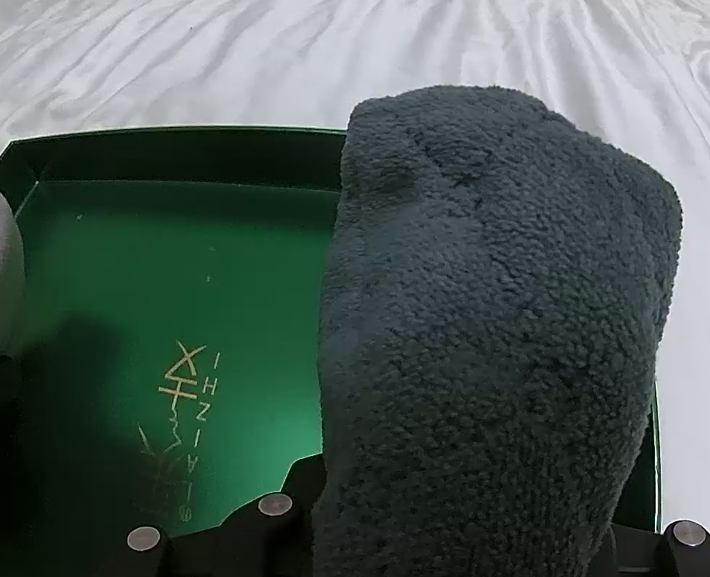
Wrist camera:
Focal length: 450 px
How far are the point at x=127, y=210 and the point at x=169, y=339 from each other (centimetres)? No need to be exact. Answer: 7
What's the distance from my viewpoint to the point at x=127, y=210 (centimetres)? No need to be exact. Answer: 18
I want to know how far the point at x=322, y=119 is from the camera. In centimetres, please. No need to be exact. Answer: 21
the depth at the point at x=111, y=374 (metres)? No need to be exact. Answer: 0.15
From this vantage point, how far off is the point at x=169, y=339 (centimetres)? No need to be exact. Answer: 15
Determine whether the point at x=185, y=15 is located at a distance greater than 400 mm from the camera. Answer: no
